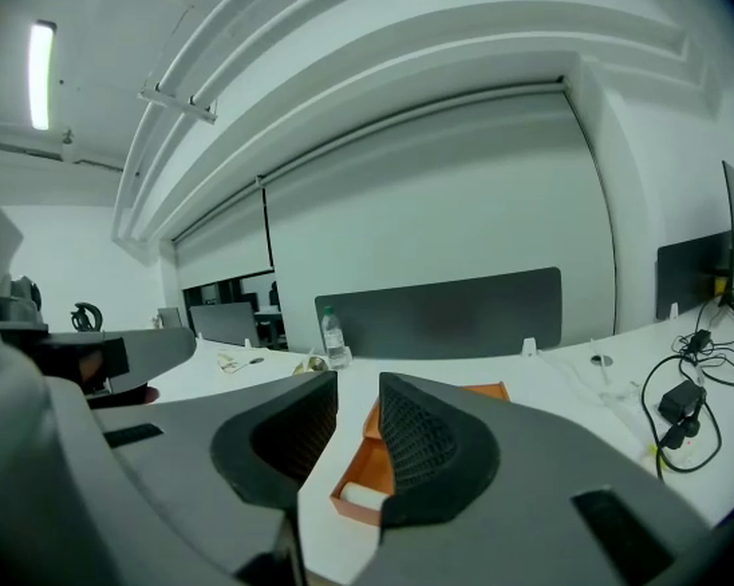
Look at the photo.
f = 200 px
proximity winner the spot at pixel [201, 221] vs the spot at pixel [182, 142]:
the spot at pixel [182, 142]
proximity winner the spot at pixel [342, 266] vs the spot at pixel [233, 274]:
the spot at pixel [342, 266]
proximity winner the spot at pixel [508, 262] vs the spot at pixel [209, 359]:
the spot at pixel [508, 262]
